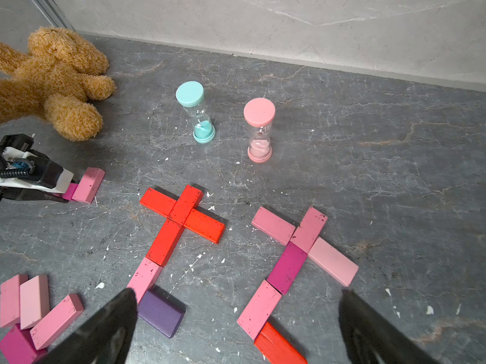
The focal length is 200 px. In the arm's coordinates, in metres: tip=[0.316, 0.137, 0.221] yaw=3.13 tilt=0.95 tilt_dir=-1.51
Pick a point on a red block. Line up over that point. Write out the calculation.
Red block: pixel (278, 346)
Spot straight below the gripper: (254, 297)
Error right in the image ≈ 0.028 m
Error up in the image ≈ -0.049 m
Image right, in the arm's axes = (cos(yaw), sin(yaw)) = (cos(3.13), sin(3.13)) = (-1.000, 0.012)
Image up, in the arm's axes = (-sin(yaw), cos(yaw)) = (-0.012, -1.000)
Move = error right × image right + error up × image up = 0.028 × (-1.000, 0.012) + (-0.049) × (-0.012, -1.000) = (-0.027, 0.049) m
Target = tip + move = (0.316, 0.137) + (-0.027, 0.049) = (0.289, 0.186) m
Length of the move = √((-0.027)² + 0.049²) = 0.056 m
Lined up to begin with (within 0.02 m)? 0.056 ≥ 0.02, so no
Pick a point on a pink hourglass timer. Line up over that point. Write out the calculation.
Pink hourglass timer: pixel (259, 128)
Spot straight below the gripper: (254, 297)
Error right in the image ≈ 0.013 m
Error up in the image ≈ 0.198 m
Image right, in the arm's axes = (cos(yaw), sin(yaw)) = (cos(3.13), sin(3.13)) = (-1.000, 0.012)
Image up, in the arm's axes = (-sin(yaw), cos(yaw)) = (-0.012, -1.000)
Move = error right × image right + error up × image up = 0.013 × (-1.000, 0.012) + 0.198 × (-0.012, -1.000) = (-0.015, -0.198) m
Target = tip + move = (0.316, 0.137) + (-0.015, -0.198) = (0.301, -0.061) m
Length of the move = √((-0.015)² + (-0.198)²) = 0.199 m
Lined up to begin with (within 0.02 m)? 0.199 ≥ 0.02, so no
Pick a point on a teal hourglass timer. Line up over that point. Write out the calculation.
Teal hourglass timer: pixel (197, 114)
Spot straight below the gripper: (254, 297)
Error right in the image ≈ -0.087 m
Error up in the image ≈ 0.250 m
Image right, in the arm's axes = (cos(yaw), sin(yaw)) = (cos(3.13), sin(3.13)) = (-1.000, 0.012)
Image up, in the arm's axes = (-sin(yaw), cos(yaw)) = (-0.012, -1.000)
Move = error right × image right + error up × image up = -0.087 × (-1.000, 0.012) + 0.250 × (-0.012, -1.000) = (0.084, -0.251) m
Target = tip + move = (0.316, 0.137) + (0.084, -0.251) = (0.400, -0.114) m
Length of the move = √(0.084² + (-0.251)²) = 0.265 m
Lined up to begin with (within 0.02 m)? 0.265 ≥ 0.02, so no
